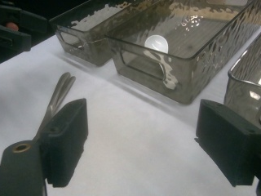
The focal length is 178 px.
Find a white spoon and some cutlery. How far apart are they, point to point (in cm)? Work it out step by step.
White spoon: pixel (156, 42), depth ≈ 33.0 cm
Cutlery: pixel (55, 96), depth ≈ 31.1 cm
Gap across the image ≈ 20.8 cm
Depth gap = 33.0 - 31.1 = 1.9 cm
Distance = √(gap across the image² + depth gap²) = √(20.8² + 1.9²) = 20.9 cm
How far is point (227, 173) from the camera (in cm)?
7.6
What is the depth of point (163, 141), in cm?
21.5
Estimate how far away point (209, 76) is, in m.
0.25
